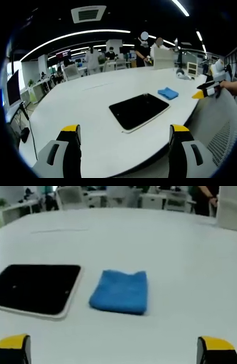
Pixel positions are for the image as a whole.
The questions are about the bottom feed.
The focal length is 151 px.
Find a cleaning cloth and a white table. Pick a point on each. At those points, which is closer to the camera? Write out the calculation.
Cleaning cloth: pixel (119, 291), depth ≈ 26.6 cm
White table: pixel (191, 310), depth ≈ 22.9 cm
Compare the depths: 22.9 < 26.6
Closer to the camera: white table
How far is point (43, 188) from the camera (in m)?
3.43
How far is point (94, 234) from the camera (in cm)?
56.6
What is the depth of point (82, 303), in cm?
25.9
